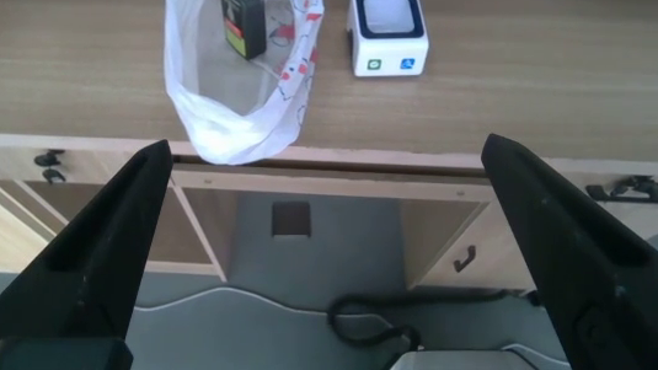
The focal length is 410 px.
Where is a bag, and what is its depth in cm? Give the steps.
Pixel: (240, 98)
Opposite edges: (165, 50), (315, 53)
Size in pixels = √((315 - 165)² + (53 - 50)²) = 150 px
True size ≈ 17.6 cm
Depth = focal length · true size / size in pixels = 410 · 17.6 / 150 = 48.1 cm
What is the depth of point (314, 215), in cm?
123.0
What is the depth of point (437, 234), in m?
0.856
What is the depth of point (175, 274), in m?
1.132
